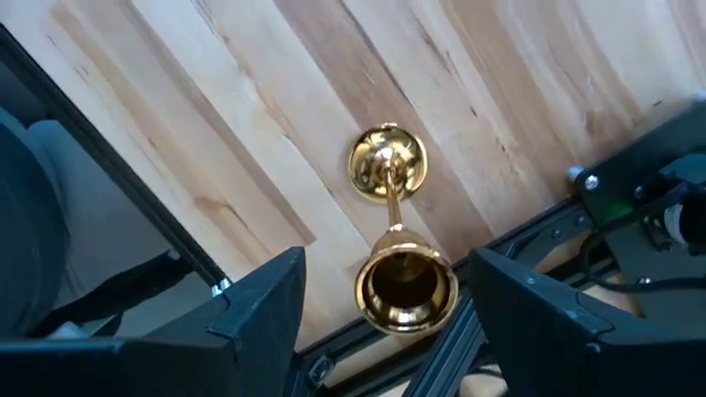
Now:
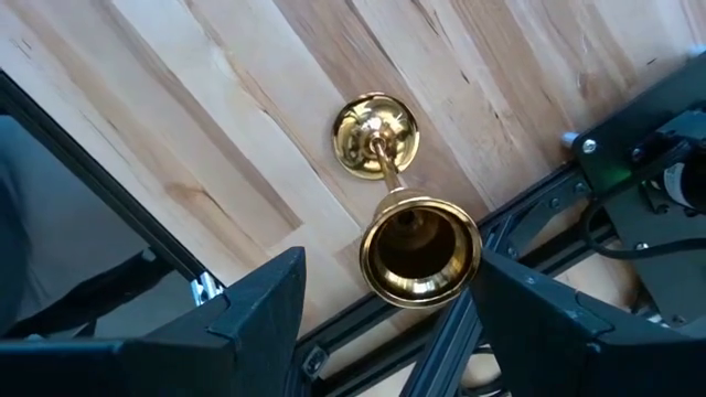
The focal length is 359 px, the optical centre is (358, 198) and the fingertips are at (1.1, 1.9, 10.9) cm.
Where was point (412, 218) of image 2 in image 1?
[403, 256]
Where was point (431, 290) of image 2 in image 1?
[413, 320]
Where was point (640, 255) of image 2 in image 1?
[643, 289]
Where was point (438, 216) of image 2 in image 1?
[424, 260]
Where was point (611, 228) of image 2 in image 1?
[613, 262]
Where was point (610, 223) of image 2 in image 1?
[612, 256]
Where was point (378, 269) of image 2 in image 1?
[370, 297]
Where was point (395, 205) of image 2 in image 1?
[388, 248]
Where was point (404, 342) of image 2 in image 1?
[405, 358]
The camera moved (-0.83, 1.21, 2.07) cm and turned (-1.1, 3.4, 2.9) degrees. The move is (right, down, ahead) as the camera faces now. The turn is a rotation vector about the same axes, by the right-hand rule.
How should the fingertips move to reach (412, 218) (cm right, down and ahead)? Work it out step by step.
Same point in image 1: (403, 256)
Lens distortion: small
Without the rotation = (403, 256) rotated by (1.1, -3.4, -2.9) degrees = (384, 247)
Disparity in y = 247 - 218 = 29 px
Pixels from centre = 247 - 198 = 49 px
Depth = (focal length * move down - pixels from centre * move ahead) / disparity = (359 * 1.21 - 49 * 2.07) / 29 = (434.39 - 101.43) / 29 = 332.96 / 29 = 11.5 cm
Right of the camera = (x - centre x) * depth / focal length = (412 - 358) * 11.5 / 359 = 1.7 cm
Down from the camera = (y - centre y) * depth / focal length = (218 - 198) * 11.5 / 359 = 0.6 cm
Offset = (right, down, depth) - fingertips = (1.7, 0.6, 11.5) - (1.1, 1.9, 10.9) = (0.6, -1.3, 0.6) cm
Is that point where the fingertips would close? maybe
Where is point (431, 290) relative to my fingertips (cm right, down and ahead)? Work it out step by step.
Same point in image 1: (413, 320)
Lens distortion: small
Without the rotation = (413, 320) rotated by (1.1, -3.4, -2.9) degrees = (397, 309)
Disparity in x = 397 - 431 = -34 px
Pixels from centre = 397 - 358 = 39 px
Depth = (focal length * move right - pixels from centre * move ahead) / disparity = (359 * (-0.83) - 39 * 2.07) / (-34) = (-297.97 - 80.73) / (-34) = -378.7 / (-34) = 11.1 cm
Right of the camera = (x - centre x) * depth / focal length = (431 - 358) * 11.1 / 359 = 2.3 cm
Down from the camera = (y - centre y) * depth / focal length = (290 - 198) * 11.1 / 359 = 2.8 cm
Offset = (right, down, depth) - fingertips = (2.3, 2.8, 11.1) - (1.1, 1.9, 10.9) = (1.2, 0.9, 0.2) cm
Is that point where the fingertips would close? maybe
